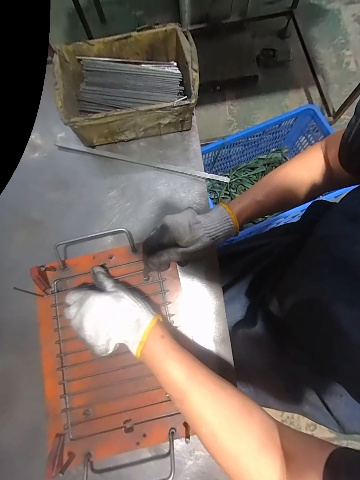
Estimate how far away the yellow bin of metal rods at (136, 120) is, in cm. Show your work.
Edge pixels: (55, 98), (199, 73)
Actual size ≈ 28.4 cm
Size in pixels = √((199 − 55)² + (98 − 73)²) = 146 px
Focal length ≈ 210 px
Depth = focal length × actual size / size in pixels = 210 × 28.4 / 146 = 40.8 cm
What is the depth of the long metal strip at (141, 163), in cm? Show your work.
Edge pixels: (54, 143), (229, 181)
Actual size ≈ 35.5 cm
Size in pixels = √((229 − 54)² + (181 − 143)²) = 179 px
Depth = focal length × actual size / size in pixels = 210 × 35.5 / 179 = 41.6 cm
